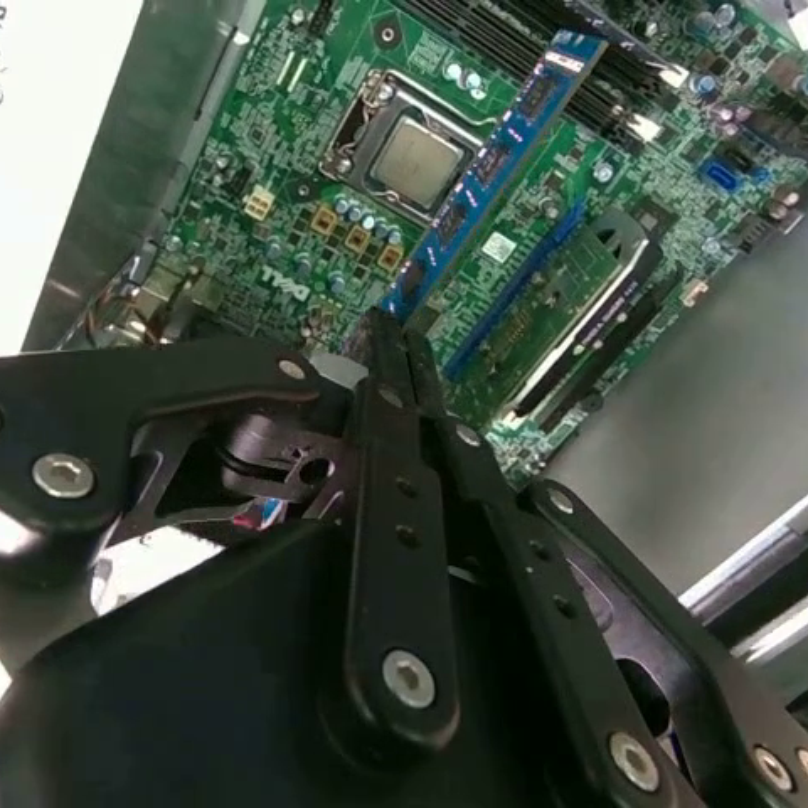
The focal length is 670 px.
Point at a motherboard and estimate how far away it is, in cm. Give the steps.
Position in the image: (574, 189)
Endpoints: (242, 64), (714, 282)
Size in the image = √((714 - 242)² + (282 - 64)²) = 520 px
Real size ≈ 24.5 cm
Depth = focal length · real size / size in the image = 670 · 24.5 / 520 = 31.6 cm
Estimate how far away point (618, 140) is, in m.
0.286
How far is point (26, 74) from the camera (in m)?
0.161
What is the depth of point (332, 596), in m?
0.078
